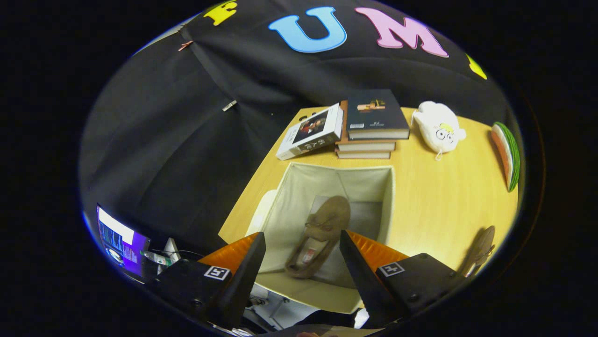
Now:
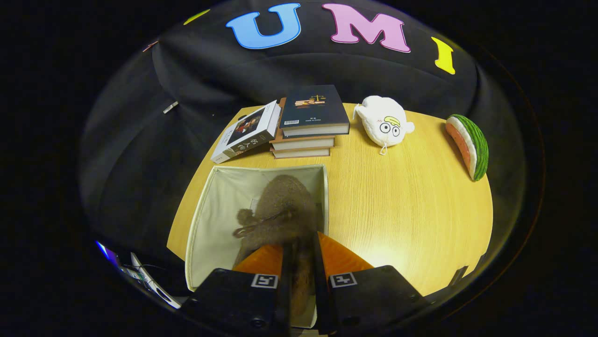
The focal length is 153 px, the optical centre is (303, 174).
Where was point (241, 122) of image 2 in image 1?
[305, 123]
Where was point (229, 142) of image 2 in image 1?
[294, 141]
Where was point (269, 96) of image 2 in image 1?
[328, 98]
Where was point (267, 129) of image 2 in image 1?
[335, 131]
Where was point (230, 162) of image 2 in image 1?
[296, 159]
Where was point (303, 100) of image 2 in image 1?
[364, 104]
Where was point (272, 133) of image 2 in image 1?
[338, 134]
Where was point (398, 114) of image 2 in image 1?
[451, 121]
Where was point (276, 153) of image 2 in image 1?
[340, 154]
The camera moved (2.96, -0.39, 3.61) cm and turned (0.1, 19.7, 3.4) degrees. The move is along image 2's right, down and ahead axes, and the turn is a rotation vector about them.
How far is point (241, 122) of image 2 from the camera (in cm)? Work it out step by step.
Same point in image 1: (305, 123)
Lens distortion: too large to triangulate
Depth ≈ 49.3 cm
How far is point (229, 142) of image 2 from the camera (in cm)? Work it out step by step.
Same point in image 1: (294, 141)
Lens distortion: too large to triangulate
Depth ≈ 44.4 cm
